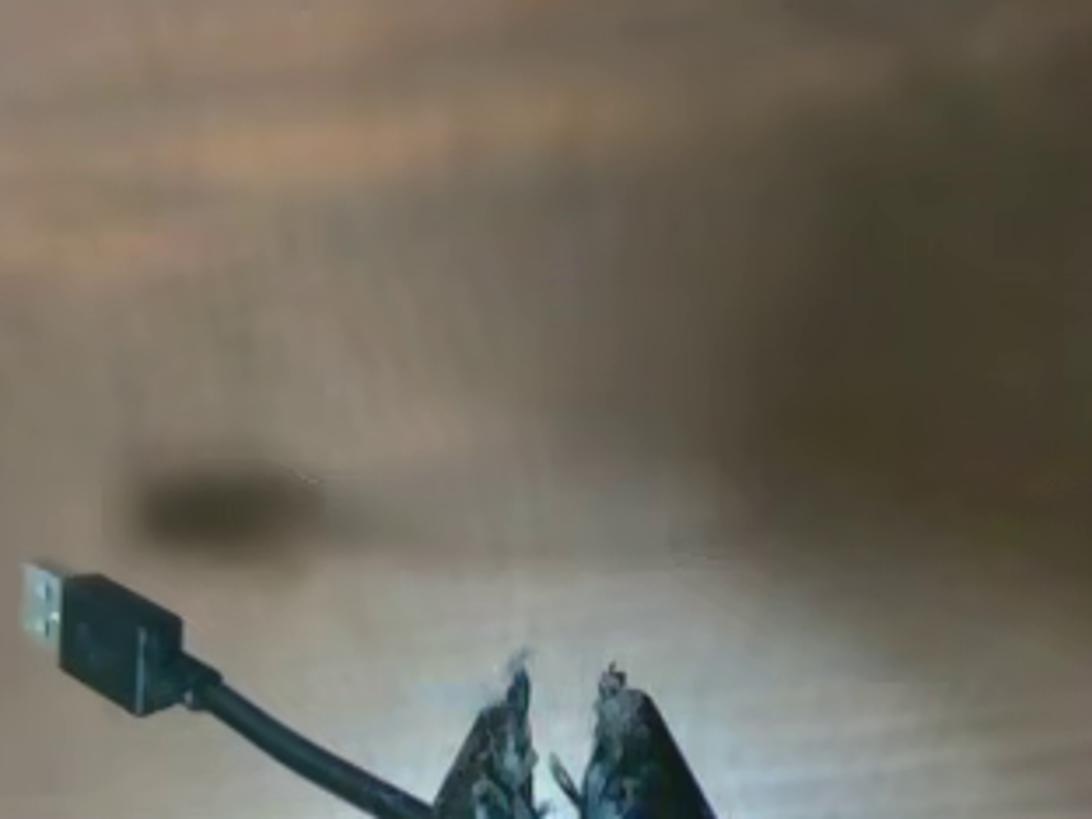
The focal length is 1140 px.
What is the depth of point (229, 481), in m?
0.20
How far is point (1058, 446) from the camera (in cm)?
17.7
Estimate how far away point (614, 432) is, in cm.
19.1
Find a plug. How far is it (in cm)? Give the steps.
Pixel: (110, 631)
Edge pixels: (86, 685), (141, 596)
Apparent size = √((141 - 86)² + (685 - 596)²) = 105 px
Actual size ≈ 1.9 cm
Distance from the camera = focal length × actual size / apparent size = 1140 × 1.9 / 105 = 20.6 cm
